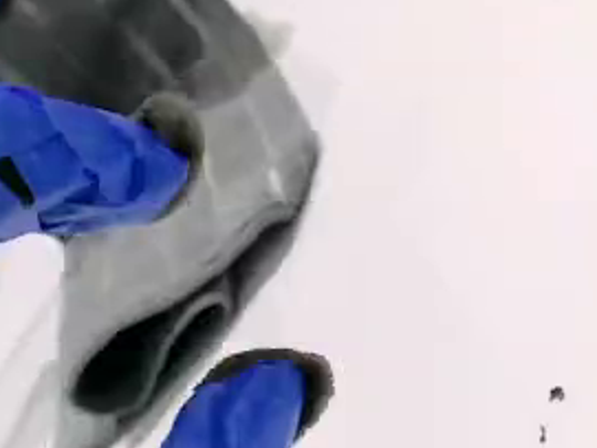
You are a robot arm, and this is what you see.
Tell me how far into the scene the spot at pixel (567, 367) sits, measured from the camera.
19.6 centimeters

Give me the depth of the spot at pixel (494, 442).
20.3 centimeters

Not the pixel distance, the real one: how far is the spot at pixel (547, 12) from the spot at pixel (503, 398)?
9.9 centimeters

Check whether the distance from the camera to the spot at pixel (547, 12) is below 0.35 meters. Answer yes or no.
yes

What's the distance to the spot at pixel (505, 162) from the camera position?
23.5 centimeters

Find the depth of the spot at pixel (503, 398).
20.6 centimeters

